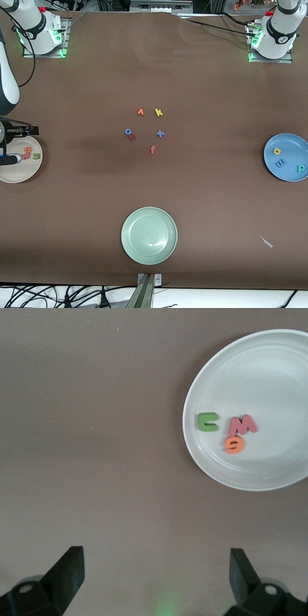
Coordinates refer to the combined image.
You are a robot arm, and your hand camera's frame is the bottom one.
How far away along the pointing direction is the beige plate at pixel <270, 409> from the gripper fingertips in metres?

around 0.157 m

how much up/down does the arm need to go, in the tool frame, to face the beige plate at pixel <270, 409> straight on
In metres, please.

up by 0.109 m

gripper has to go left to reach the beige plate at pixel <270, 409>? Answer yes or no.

no

